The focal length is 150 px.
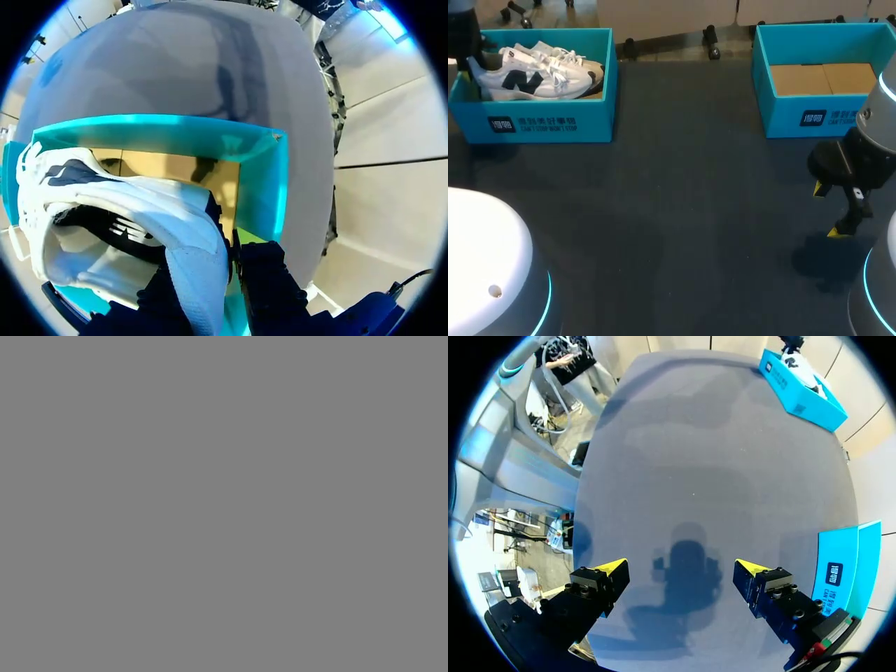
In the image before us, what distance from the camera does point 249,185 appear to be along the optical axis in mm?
185

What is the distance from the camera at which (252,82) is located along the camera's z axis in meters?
0.265

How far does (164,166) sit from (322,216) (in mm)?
346

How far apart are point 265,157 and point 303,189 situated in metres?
0.184

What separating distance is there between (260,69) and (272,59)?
0.062 meters

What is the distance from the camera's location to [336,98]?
3.946 feet

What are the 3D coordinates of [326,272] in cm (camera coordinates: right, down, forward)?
(95.1, 92.3, 85.2)

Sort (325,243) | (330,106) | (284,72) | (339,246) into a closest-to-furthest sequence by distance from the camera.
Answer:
(284,72) < (339,246) < (325,243) < (330,106)

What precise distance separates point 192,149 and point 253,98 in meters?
0.169

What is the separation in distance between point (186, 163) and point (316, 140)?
0.279m

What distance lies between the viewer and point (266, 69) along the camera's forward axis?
273 millimetres

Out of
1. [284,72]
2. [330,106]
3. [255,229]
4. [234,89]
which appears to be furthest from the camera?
[330,106]

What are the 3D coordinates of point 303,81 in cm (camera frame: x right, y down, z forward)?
(20.9, -23.1, 28.7)

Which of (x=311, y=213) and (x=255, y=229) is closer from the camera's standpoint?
(x=255, y=229)

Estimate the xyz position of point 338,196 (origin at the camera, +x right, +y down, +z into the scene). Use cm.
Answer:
(98.4, 21.2, 96.7)

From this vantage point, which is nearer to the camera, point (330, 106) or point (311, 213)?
point (311, 213)

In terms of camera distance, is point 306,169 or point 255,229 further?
point 306,169

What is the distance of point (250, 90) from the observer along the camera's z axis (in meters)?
0.263

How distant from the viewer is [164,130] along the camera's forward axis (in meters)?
0.119

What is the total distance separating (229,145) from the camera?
0.154 metres

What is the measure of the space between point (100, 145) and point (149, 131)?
0.516 ft

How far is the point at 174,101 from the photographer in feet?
0.794

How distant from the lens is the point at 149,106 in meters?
0.235
